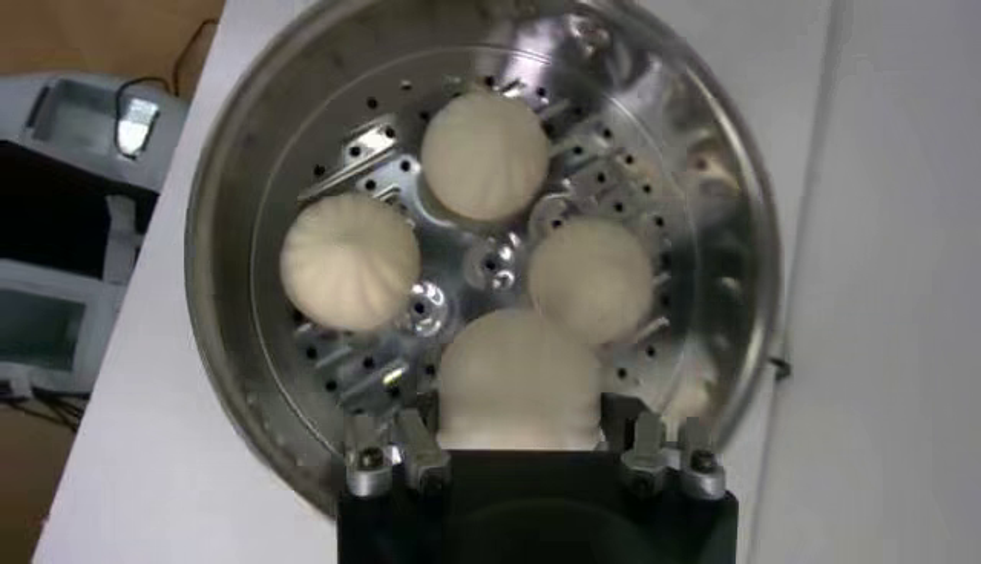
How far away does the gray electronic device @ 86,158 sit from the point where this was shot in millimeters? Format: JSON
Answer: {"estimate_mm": 878}
